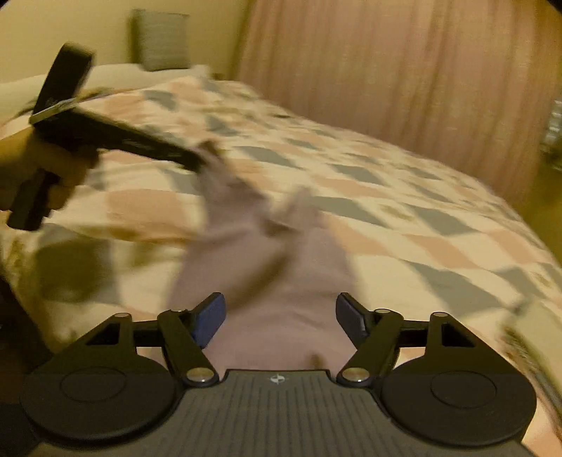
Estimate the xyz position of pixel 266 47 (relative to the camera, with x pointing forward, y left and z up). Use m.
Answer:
(1.883, 0.131, 1.712)

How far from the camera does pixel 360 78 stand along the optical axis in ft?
5.74

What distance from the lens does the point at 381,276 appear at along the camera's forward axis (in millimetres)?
339

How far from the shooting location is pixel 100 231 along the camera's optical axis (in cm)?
31.7

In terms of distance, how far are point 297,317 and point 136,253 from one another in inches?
8.71

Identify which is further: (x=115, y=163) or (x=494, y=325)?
(x=115, y=163)

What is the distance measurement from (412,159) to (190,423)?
1431 mm

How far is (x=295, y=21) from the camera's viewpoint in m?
1.67

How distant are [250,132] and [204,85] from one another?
1.000 feet

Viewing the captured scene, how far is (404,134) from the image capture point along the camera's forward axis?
5.903 feet

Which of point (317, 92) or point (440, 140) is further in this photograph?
point (317, 92)

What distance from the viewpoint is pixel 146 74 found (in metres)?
1.07

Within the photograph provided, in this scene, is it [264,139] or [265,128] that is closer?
[264,139]

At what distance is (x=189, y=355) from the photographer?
0.06m

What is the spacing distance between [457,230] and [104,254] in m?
0.74

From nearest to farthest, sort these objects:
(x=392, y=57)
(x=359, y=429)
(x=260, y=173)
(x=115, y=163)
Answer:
(x=359, y=429) < (x=115, y=163) < (x=260, y=173) < (x=392, y=57)

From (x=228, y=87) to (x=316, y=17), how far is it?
4.410 feet

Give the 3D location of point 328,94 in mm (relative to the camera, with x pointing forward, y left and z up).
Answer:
(1928, -398, 1203)

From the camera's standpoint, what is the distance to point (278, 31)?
1770 mm

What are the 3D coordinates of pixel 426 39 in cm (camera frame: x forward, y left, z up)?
(132.5, -112.1, 152.6)

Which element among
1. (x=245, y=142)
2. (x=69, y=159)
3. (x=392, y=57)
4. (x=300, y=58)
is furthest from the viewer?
(x=300, y=58)

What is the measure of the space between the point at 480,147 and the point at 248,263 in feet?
7.26

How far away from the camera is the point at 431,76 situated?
1.47m
